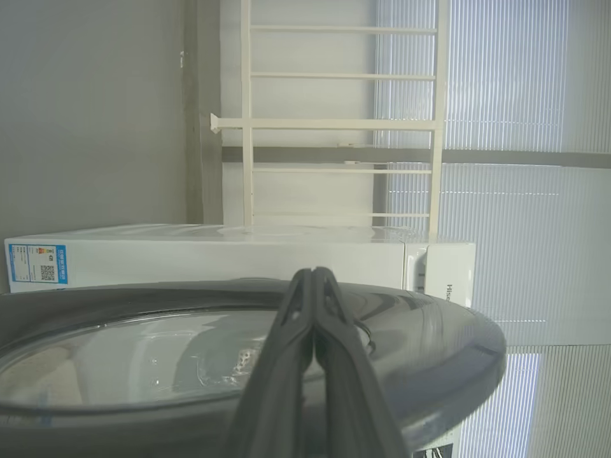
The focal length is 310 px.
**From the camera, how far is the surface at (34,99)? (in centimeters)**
55 centimeters

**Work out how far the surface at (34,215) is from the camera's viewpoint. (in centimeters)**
55 centimeters

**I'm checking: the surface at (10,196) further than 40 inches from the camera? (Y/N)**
N

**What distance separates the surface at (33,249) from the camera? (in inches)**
20 inches

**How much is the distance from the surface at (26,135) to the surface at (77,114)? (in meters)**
0.12 meters

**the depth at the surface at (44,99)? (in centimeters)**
57 centimeters

